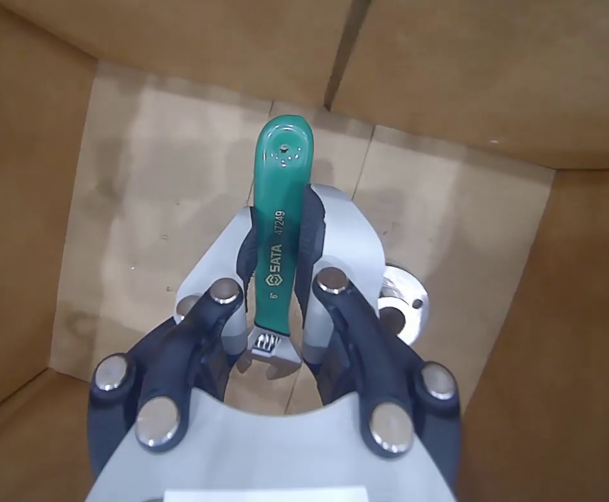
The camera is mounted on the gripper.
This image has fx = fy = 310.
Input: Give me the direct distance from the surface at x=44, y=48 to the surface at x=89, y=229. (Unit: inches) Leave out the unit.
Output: 4.3
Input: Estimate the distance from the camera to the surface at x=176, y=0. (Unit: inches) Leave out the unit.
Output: 3.7
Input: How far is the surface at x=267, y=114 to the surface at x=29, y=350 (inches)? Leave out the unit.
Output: 8.6
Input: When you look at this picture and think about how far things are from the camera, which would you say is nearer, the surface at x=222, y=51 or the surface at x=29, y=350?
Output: surface at x=222, y=51
